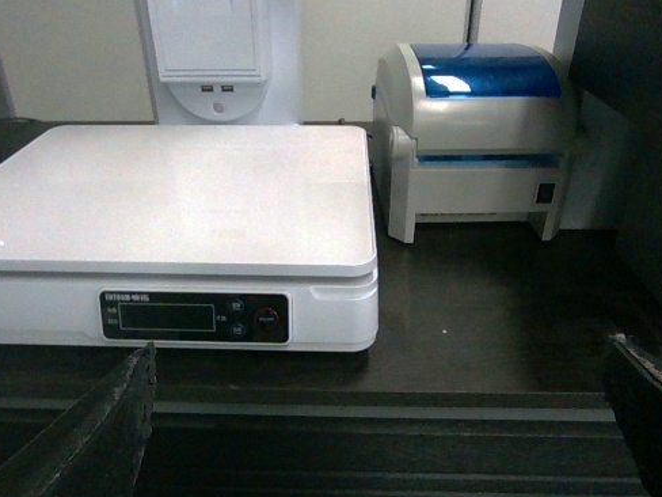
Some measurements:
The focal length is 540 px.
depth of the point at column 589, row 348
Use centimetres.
42.8cm
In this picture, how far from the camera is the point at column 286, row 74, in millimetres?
644mm
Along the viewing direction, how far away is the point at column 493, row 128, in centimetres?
49.7cm
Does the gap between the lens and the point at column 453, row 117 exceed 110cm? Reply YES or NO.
NO
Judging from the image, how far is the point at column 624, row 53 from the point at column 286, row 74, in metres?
0.363m
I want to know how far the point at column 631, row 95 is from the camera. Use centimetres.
40.4cm
